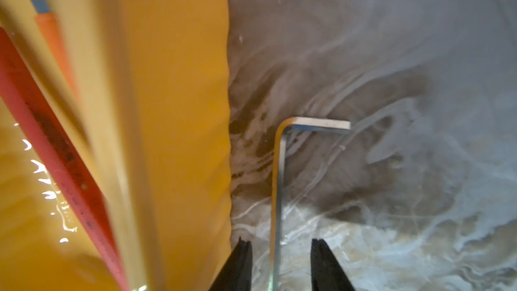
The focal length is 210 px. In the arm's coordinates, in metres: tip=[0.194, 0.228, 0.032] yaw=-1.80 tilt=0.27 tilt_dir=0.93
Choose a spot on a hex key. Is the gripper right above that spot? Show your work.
Hex key: pixel (276, 203)
Where the gripper would land: (293, 218)
Error right in the picture ~ -0.009 m
Error up in the picture ~ 0.007 m
Picture right, in the arm's axes = (cos(yaw), sin(yaw)) = (cos(-1.80), sin(-1.80)) = (-0.227, -0.974)
Picture up, in the arm's axes = (-sin(yaw), cos(yaw)) = (0.974, -0.227)
Move = error right * picture right + error up * picture up = -0.009 * (-0.227, -0.974) + 0.007 * (0.974, -0.227) = (0.009, 0.007) m
Target = tip + move = (0.194, 0.228) + (0.009, 0.007) = (0.203, 0.235) m
Length of the move = sqrt(0.009**2 + 0.007**2) = 0.011 m
Lined up (within 0.02 m)? 0.011 < 0.02, so yes
